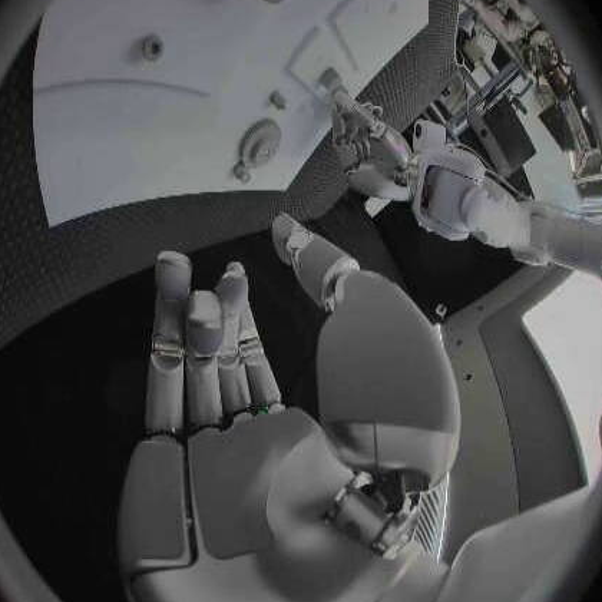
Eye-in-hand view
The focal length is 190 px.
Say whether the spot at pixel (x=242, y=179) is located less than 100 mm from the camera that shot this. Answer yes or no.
No

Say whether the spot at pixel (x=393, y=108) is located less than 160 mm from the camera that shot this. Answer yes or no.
No

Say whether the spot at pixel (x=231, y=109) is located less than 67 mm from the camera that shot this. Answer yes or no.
No

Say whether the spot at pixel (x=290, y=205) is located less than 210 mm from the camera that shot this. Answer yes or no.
No

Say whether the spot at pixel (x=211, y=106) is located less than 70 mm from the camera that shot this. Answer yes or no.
No

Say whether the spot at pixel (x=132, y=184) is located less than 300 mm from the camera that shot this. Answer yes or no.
Yes

